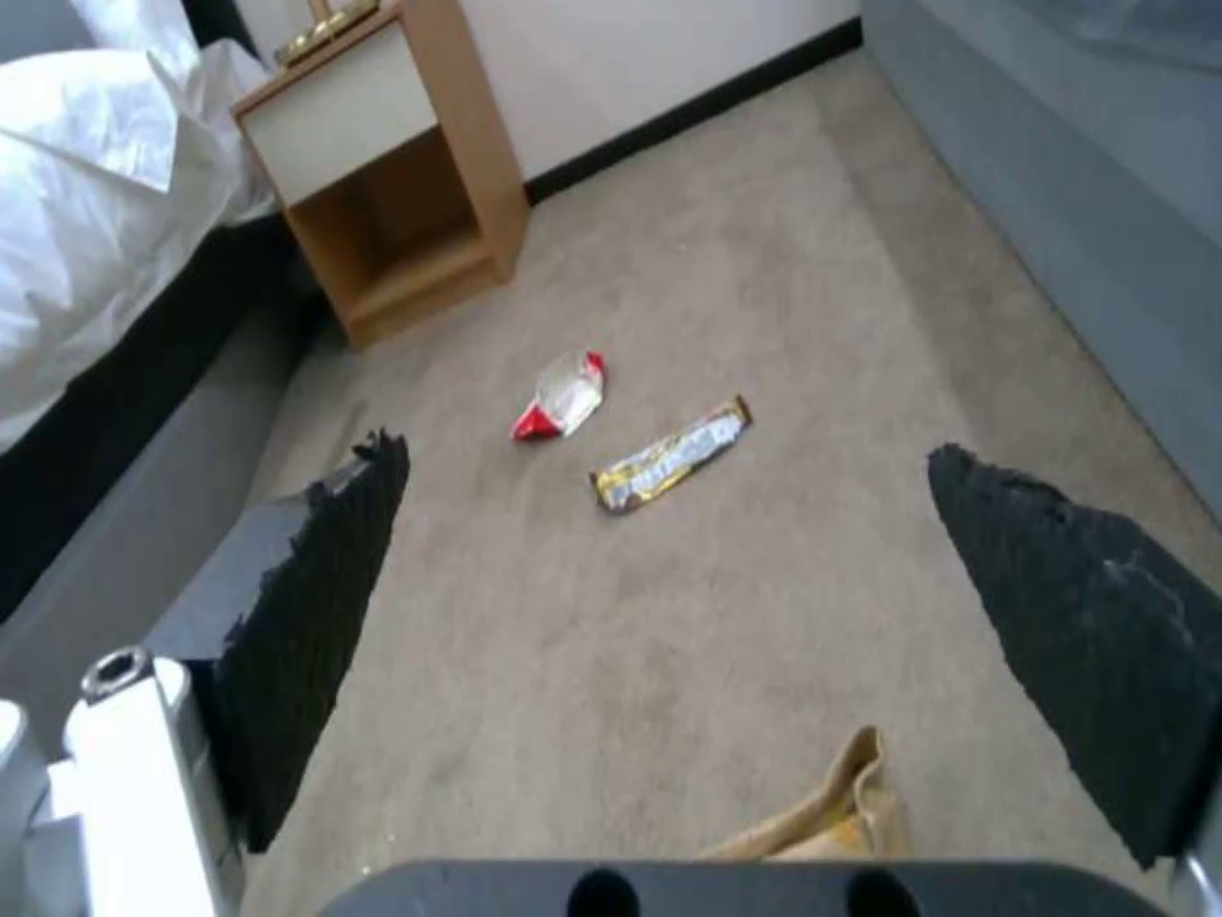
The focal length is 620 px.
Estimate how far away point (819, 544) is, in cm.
61.1
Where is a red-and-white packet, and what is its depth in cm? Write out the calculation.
Location: (559, 399)
Endpoints: (536, 386), (591, 413)
Size in pixels = sqrt((591 - 536)**2 + (413 - 386)**2) = 61 px
Physical size ~ 8.5 cm
Distance = focal length * physical size / size in pixels = 620 * 8.5 / 61 = 86.4 cm
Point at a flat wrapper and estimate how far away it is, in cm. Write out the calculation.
Location: (671, 456)
Endpoints: (597, 501), (751, 417)
Size in pixels = sqrt((751 - 597)**2 + (501 - 417)**2) = 175 px
Physical size ~ 20.5 cm
Distance = focal length * physical size / size in pixels = 620 * 20.5 / 175 = 72.6 cm
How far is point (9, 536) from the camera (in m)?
0.79
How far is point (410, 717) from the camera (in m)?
0.68
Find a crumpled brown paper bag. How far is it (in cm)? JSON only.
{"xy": [834, 804], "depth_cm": 41.0}
